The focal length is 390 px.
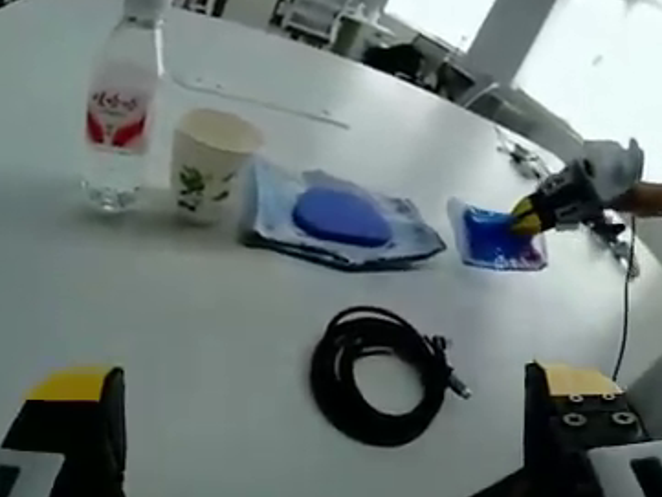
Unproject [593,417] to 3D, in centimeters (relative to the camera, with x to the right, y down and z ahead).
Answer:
(6.7, 4.5, 7.6)

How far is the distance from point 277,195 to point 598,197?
1.213ft

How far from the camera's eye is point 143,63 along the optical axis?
0.692ft

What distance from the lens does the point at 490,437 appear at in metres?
0.27

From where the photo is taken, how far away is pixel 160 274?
0.853ft

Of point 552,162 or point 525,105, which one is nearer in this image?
point 552,162

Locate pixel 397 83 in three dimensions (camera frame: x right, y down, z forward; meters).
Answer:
(0.222, -0.534, 1.177)

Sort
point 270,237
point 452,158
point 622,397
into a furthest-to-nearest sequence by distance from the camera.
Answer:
point 452,158 > point 270,237 > point 622,397

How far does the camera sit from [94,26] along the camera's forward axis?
0.56 m

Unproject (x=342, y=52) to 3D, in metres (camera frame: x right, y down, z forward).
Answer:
(0.111, -1.707, 3.093)

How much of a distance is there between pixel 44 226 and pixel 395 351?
0.951 feet

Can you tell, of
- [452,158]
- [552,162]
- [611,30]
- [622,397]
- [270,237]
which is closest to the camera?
[622,397]

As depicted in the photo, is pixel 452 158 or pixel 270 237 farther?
pixel 452 158

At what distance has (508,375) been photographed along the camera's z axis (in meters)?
0.34

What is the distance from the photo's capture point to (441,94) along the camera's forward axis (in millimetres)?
2637

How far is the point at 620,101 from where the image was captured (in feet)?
5.97

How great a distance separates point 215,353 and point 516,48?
3079 mm

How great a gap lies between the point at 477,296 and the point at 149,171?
37.2 centimetres

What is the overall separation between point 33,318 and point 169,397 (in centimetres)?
9.8

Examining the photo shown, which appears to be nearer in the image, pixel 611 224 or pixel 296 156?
pixel 296 156

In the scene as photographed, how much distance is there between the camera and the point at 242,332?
0.26 metres

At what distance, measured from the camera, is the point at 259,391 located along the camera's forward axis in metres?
0.23

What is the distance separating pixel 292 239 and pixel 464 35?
3.40 metres
